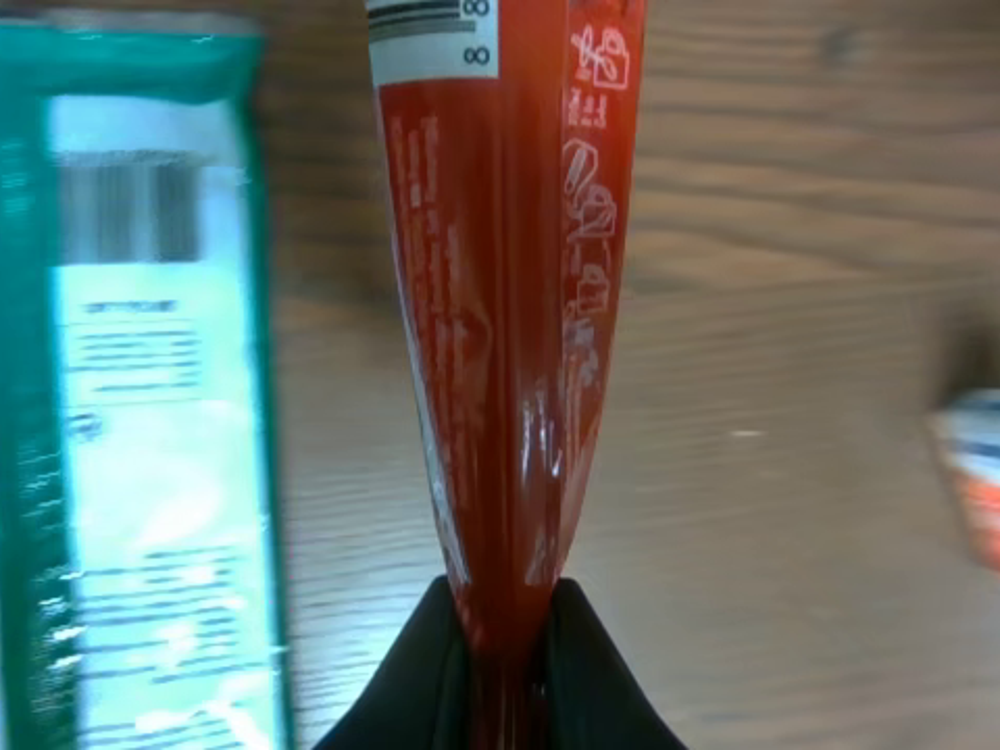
If a line-scan sensor read this frame column by column starting from the left edge, which would it capture first, the barcode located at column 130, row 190 or the long red packet located at column 505, row 73? Answer: the barcode
To set a cup down as far from the barcode as possible, which side of the image should it go on, right or left? Answer: right
Does `assert z(the barcode) >= z(the long red packet located at column 505, row 73)` pass, with z the distance along the camera's optical axis? Answer: yes
